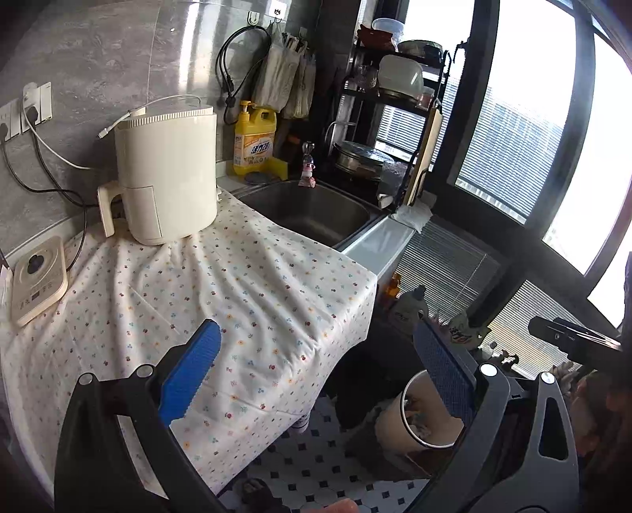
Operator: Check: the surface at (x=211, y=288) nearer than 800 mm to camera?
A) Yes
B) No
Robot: A
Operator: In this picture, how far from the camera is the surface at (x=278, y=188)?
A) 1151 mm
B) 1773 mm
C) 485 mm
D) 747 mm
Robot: D
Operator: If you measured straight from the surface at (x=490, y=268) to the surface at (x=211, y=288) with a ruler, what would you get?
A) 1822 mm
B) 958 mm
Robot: B
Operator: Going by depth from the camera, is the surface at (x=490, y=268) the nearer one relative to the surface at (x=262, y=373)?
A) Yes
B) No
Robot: B
